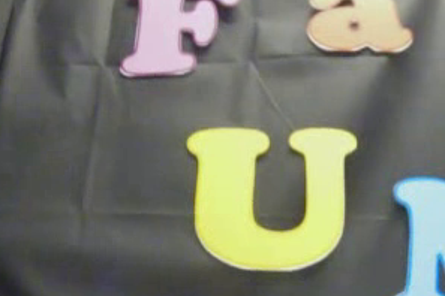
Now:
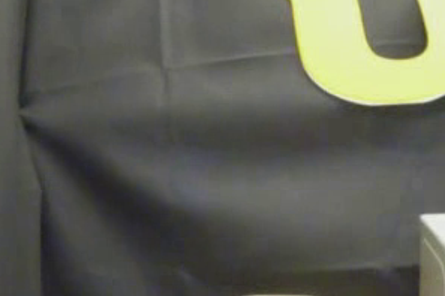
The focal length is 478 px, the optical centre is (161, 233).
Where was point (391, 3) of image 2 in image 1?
[283, 177]
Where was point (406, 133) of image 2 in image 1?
[272, 293]
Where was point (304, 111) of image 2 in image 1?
[190, 266]
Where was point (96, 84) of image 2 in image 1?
[26, 212]
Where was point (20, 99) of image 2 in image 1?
out of view
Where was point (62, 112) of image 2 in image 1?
out of view
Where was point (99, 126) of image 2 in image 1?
[21, 248]
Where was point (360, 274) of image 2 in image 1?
out of view
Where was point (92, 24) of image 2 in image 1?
[33, 156]
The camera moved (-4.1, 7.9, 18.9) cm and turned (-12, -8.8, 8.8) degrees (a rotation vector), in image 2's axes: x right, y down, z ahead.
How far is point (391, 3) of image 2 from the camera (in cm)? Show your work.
Same point in image 1: (283, 177)
Lens distortion: too large to triangulate
Depth by eye ≈ 68.3 cm
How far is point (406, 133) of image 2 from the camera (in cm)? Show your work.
Same point in image 1: (272, 293)
Lens distortion: too large to triangulate
Depth by eye ≈ 68.8 cm
